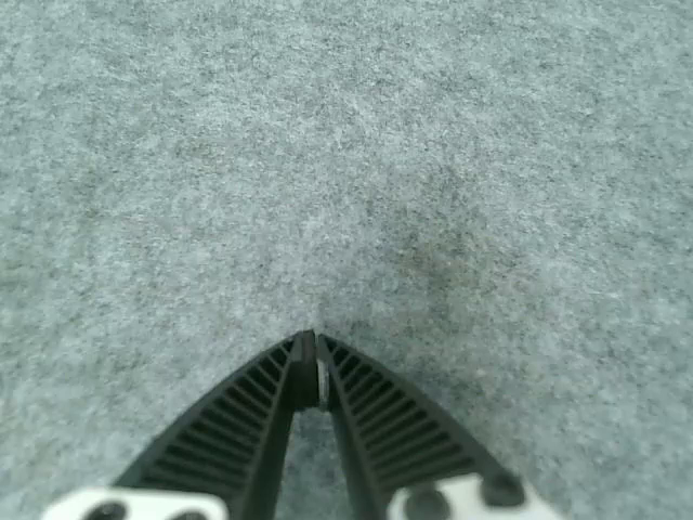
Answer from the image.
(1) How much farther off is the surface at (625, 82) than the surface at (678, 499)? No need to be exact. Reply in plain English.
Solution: It's 7 centimetres farther away.
